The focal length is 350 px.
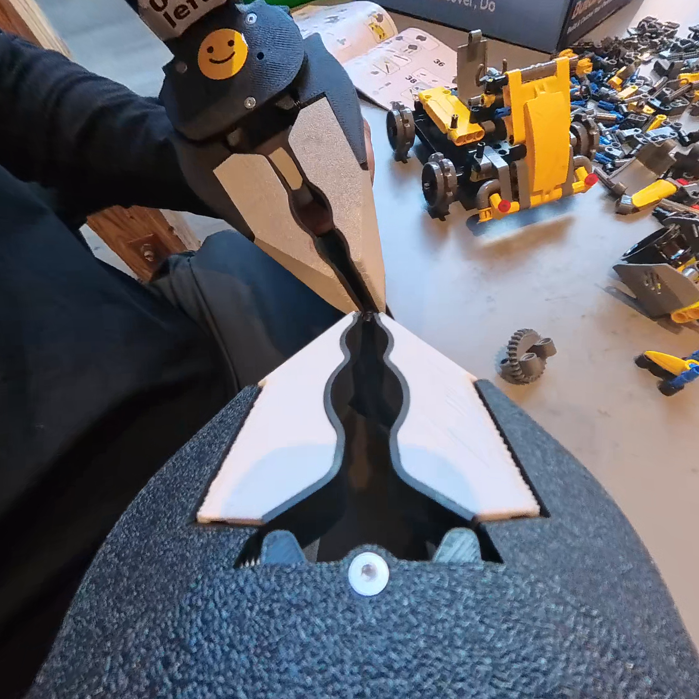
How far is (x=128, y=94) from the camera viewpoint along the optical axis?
11.40 inches

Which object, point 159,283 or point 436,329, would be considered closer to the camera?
point 436,329

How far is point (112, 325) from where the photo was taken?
22.5cm

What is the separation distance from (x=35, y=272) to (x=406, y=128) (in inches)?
10.60

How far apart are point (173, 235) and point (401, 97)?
93.6 centimetres

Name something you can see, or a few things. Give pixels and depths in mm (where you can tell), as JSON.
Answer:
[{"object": "booklet", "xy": [387, 50], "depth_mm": 386}, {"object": "half-built yellow vehicle", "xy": [508, 149]}]

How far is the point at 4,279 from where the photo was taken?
190 mm

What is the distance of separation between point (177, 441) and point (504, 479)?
8.59 inches

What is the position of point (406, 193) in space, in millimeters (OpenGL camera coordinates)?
(48, 128, -284)

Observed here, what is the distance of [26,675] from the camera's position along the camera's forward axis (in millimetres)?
173

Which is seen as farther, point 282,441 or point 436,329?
point 436,329

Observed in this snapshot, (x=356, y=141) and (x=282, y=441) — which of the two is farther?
(x=356, y=141)

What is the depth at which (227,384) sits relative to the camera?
302 millimetres

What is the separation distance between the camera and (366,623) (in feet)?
0.152

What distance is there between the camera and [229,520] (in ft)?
0.211

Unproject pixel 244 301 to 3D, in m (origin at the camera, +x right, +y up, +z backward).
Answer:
(-0.107, 0.050, -0.367)

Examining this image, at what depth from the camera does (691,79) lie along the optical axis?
11.73 inches

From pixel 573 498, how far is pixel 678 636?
22 millimetres
